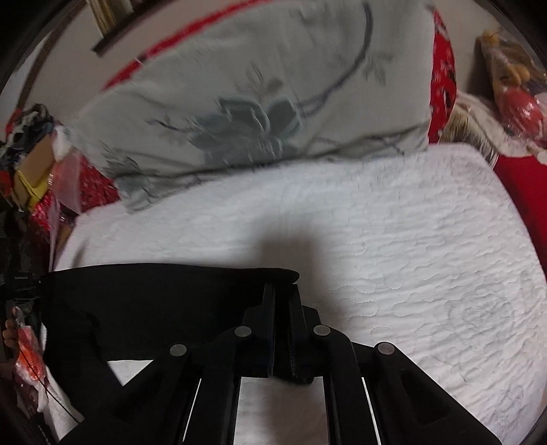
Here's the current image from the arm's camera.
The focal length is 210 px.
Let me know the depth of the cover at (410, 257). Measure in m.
0.185
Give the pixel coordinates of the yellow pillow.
yellow pillow not found
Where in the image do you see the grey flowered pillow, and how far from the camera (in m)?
(256, 103), 0.223 m
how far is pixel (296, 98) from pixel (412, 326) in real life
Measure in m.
0.275
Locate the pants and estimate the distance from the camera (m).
(154, 301), 0.202 m
